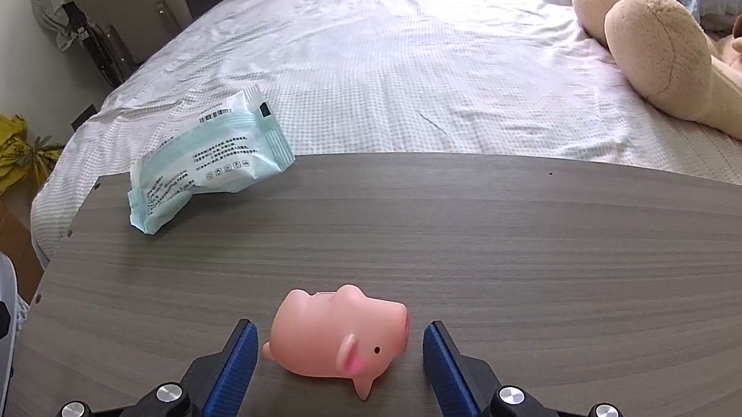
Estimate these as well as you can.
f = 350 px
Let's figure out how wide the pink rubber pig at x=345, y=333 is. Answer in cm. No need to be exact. 4 cm.
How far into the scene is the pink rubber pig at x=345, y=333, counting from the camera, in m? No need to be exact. 0.10 m.
